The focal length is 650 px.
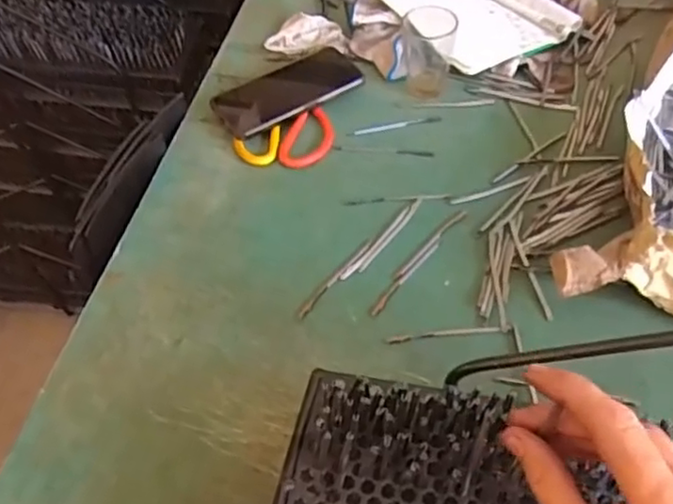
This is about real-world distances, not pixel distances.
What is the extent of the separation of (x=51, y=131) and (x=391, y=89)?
0.744 meters

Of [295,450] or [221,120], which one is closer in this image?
[295,450]

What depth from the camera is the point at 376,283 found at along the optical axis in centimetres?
57.0

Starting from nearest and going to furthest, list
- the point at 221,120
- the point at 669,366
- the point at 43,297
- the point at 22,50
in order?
the point at 669,366
the point at 221,120
the point at 22,50
the point at 43,297

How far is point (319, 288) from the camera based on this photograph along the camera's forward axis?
0.570 meters

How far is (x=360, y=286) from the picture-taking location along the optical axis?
1.868 feet

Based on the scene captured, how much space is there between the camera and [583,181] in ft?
2.052

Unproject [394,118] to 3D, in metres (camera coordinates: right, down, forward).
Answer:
(0.064, -0.147, 0.716)

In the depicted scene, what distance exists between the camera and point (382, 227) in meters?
0.610

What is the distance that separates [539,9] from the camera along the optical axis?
779 millimetres

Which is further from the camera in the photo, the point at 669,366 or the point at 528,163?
the point at 528,163

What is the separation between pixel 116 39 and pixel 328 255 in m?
0.665

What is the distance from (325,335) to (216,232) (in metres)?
0.158

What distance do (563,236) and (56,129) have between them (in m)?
0.956

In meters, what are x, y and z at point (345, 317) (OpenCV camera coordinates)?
(0.008, 0.056, 0.551)

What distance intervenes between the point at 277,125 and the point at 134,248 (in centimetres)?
20.5

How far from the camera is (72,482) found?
0.472m

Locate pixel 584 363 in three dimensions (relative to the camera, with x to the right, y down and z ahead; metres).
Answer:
(0.201, 0.091, 0.528)

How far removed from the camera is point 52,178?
129.8 centimetres

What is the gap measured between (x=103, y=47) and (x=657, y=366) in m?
0.919

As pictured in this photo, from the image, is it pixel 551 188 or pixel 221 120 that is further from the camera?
pixel 221 120

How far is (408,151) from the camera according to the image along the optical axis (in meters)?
0.673

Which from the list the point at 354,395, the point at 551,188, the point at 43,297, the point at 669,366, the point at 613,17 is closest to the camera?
the point at 354,395
